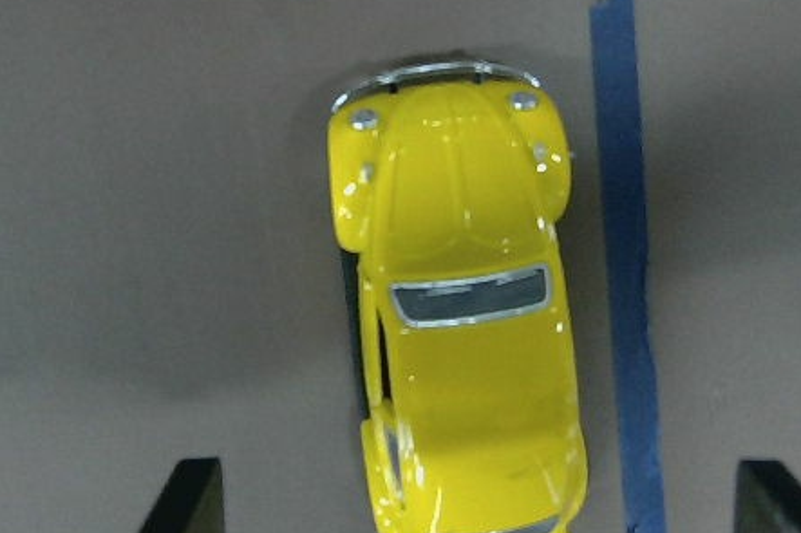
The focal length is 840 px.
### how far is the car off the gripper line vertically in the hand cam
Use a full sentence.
In the end effector frame, the vertical misalignment between the approach axis and the car is 0.061 metres up.

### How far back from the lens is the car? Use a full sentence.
From the viewpoint of this photo, the car is 0.156 metres away.

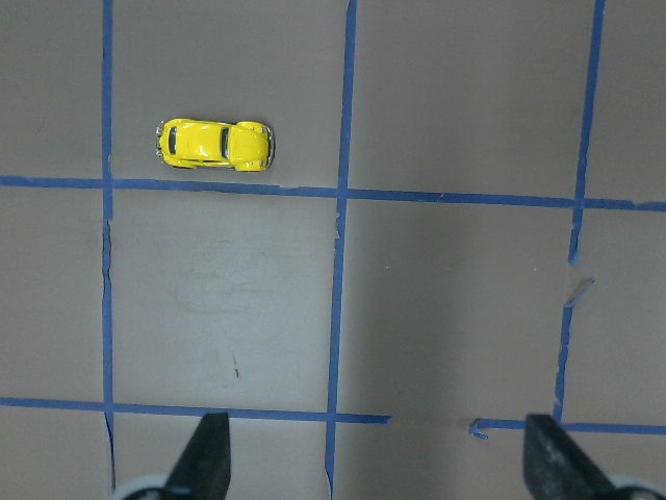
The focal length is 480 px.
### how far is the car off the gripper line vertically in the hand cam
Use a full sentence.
In the end effector frame, the vertical misalignment between the approach axis and the car is 0.122 metres up.

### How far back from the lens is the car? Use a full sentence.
From the viewpoint of this photo, the car is 0.452 metres away.

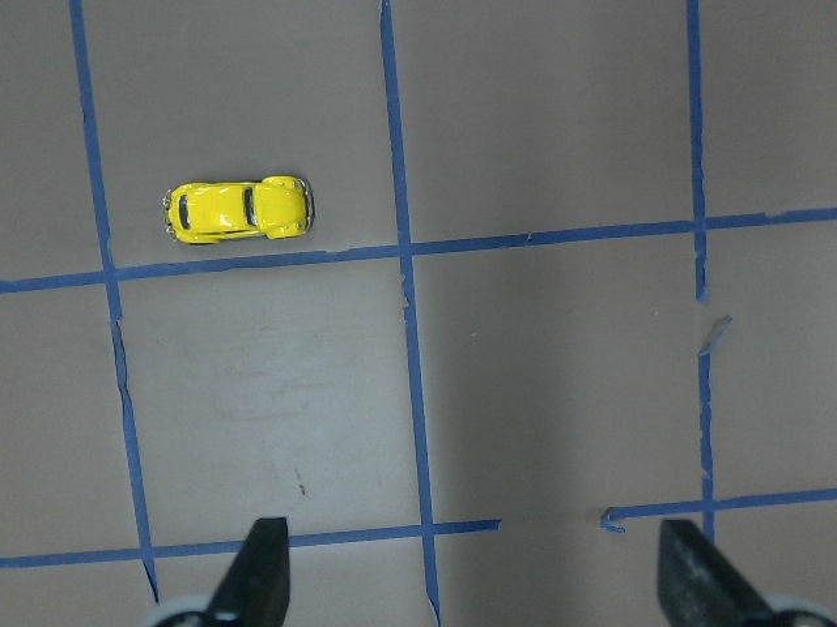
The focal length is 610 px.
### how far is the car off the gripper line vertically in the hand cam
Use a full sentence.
In the end effector frame, the vertical misalignment between the approach axis and the car is 0.104 metres up.

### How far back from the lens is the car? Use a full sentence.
From the viewpoint of this photo, the car is 0.459 metres away.

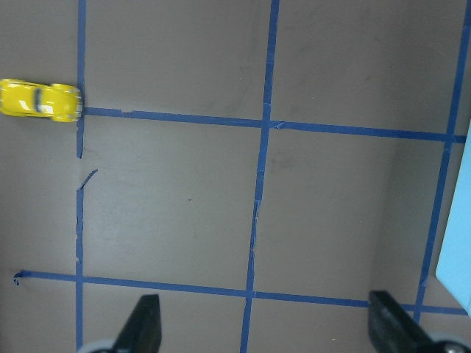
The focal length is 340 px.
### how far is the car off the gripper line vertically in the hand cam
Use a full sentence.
In the end effector frame, the vertical misalignment between the approach axis and the car is 0.120 metres up.

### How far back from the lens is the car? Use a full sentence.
From the viewpoint of this photo, the car is 0.429 metres away.

